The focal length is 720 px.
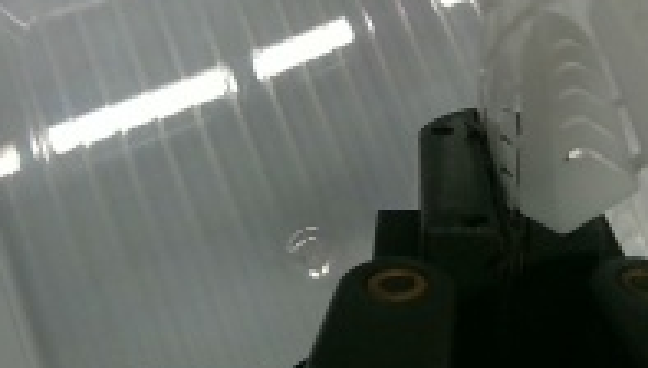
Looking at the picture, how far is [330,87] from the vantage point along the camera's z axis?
0.196 m

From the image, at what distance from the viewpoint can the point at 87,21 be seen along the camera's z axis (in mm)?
203

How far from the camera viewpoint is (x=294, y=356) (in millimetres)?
189

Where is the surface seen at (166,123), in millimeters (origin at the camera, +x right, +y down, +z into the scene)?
(-42, -17, 198)

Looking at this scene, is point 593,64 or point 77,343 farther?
point 77,343

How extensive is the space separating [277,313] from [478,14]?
0.322 feet

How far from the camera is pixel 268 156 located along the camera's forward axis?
0.640ft

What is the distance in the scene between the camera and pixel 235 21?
0.655 ft

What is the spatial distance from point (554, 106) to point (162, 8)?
0.467ft

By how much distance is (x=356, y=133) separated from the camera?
7.64 inches

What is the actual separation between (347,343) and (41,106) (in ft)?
0.518

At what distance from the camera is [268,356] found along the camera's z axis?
0.621 ft

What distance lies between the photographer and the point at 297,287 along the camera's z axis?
19.1 centimetres

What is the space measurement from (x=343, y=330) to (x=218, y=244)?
0.127 meters

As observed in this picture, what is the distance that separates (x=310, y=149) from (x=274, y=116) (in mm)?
13

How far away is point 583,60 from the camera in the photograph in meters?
0.086

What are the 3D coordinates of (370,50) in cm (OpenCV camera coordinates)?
(1.3, -3.7, 19.6)

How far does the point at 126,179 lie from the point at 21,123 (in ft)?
0.106

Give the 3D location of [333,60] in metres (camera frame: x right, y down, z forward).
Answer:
(0.003, -0.034, 0.197)

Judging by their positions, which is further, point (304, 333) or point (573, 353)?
point (304, 333)

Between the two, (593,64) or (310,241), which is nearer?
(593,64)
